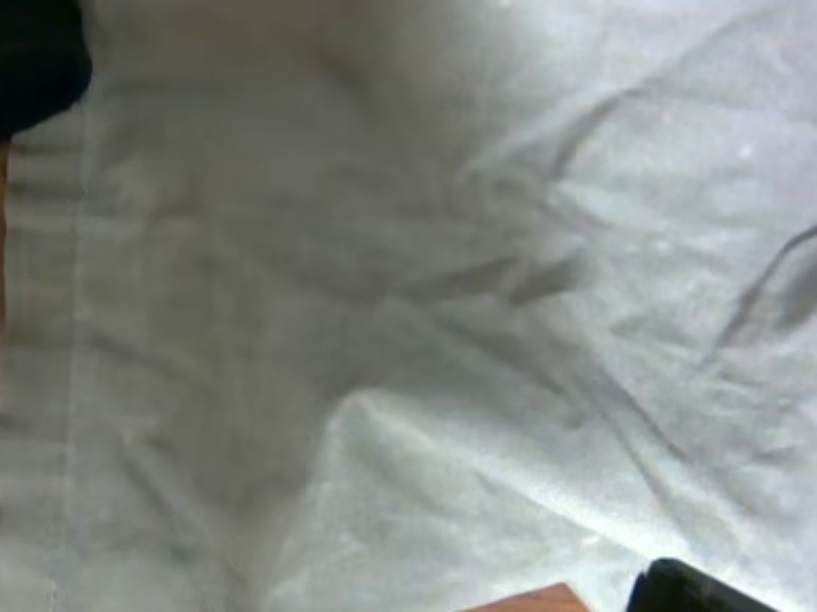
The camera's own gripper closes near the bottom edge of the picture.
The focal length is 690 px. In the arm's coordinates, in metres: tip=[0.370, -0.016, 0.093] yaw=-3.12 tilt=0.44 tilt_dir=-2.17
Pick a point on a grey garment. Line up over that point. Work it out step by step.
Grey garment: pixel (497, 247)
Where the gripper would land: (210, 436)
Offset right in the picture: about 0.087 m
Offset up in the picture: about 0.055 m
Picture right, in the arm's axes = (cos(yaw), sin(yaw)) = (cos(-3.12), sin(-3.12)) = (-1.000, -0.022)
Picture up, in the arm's axes = (-sin(yaw), cos(yaw)) = (0.022, -1.000)
Move = offset right * picture right + offset up * picture up = 0.087 * (-1.000, -0.022) + 0.055 * (0.022, -1.000) = (-0.086, -0.057) m
New position = tip + move = (0.370, -0.016) + (-0.086, -0.057) = (0.284, -0.073) m
Length of the move = sqrt((-0.086)^2 + (-0.057)^2) = 0.103 m
Lined up to begin with (within 0.02 m)? 0.103 >= 0.02, so no
